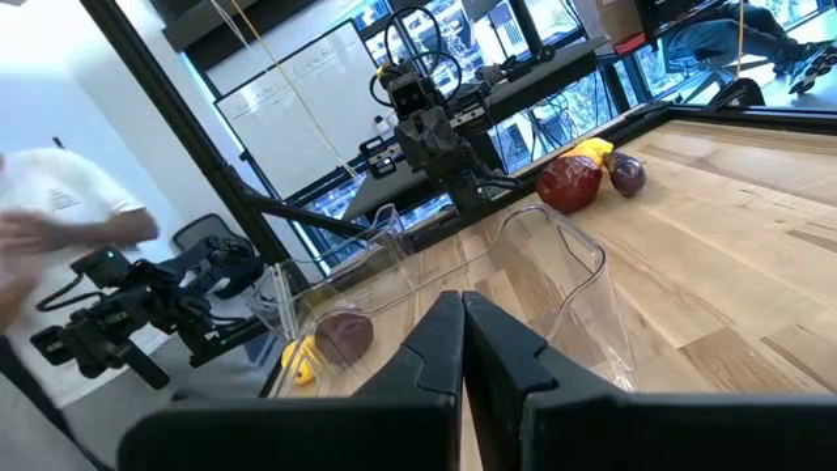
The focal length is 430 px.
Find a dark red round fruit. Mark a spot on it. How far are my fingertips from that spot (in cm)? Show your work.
Where the fingertips would meet: pixel (468, 310), depth ≈ 10.9 cm
Dark red round fruit: pixel (344, 334), depth ≈ 52.2 cm
Ahead = object depth - fingertip depth = 52.2 - 10.9 = 41.3 cm
Right of the fingertips ≈ -11.2 cm
Down from the fingertips ≈ 9.9 cm
Total distance = √(ahead² + right² + down²) = √(41.3² + (-11.2)² + 9.9²) = 43.9 cm
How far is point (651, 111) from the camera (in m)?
0.750
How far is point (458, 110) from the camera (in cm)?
59.4
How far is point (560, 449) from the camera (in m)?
0.047
